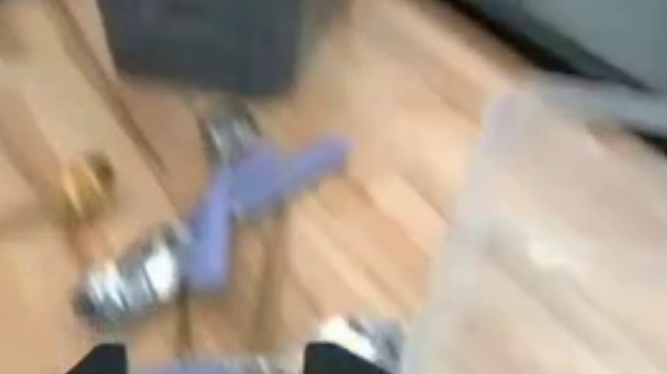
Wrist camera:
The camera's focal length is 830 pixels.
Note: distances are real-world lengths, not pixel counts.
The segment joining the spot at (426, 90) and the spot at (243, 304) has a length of 208 mm.
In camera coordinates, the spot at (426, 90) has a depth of 537 mm.
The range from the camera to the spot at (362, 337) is 368 mm.
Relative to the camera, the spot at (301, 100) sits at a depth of 522 mm.
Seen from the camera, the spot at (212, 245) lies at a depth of 391 mm.
